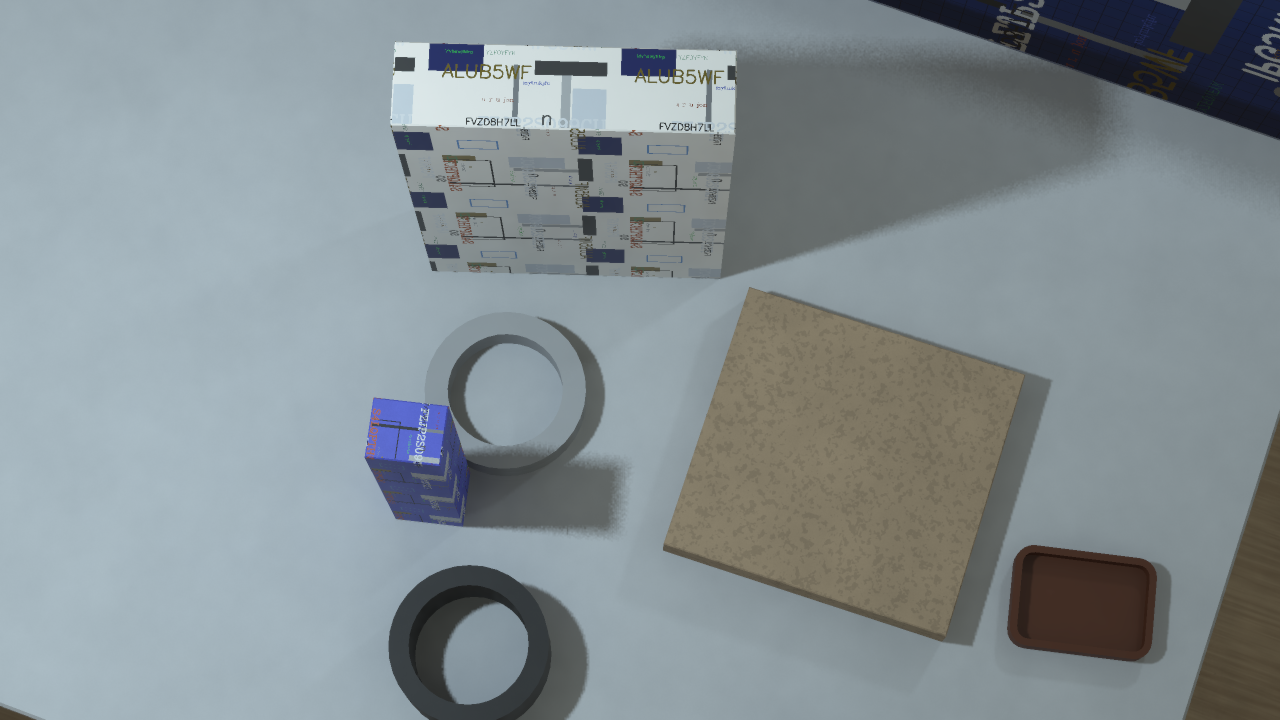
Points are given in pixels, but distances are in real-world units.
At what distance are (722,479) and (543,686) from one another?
0.178 metres

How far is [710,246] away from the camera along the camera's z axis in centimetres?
163.1

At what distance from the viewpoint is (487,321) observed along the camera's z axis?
1671 mm

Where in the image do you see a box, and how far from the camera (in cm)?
[845, 464], 164.5 cm

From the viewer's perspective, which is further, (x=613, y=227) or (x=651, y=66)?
(x=613, y=227)

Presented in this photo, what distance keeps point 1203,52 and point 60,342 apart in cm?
81.6

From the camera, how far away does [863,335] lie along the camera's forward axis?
166.6 centimetres

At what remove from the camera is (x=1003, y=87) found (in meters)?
1.737

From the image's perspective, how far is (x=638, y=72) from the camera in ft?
4.686

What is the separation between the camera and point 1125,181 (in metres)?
1.720

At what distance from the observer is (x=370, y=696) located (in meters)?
1.633

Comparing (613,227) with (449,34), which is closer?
(613,227)

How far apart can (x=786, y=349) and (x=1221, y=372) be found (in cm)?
29.4

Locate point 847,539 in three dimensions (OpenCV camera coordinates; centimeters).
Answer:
(13.5, 11.7, 163.2)

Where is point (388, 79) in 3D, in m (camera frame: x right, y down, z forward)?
(-0.174, -0.194, 1.739)

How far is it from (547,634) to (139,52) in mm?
506

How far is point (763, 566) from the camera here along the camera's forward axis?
162.8 cm
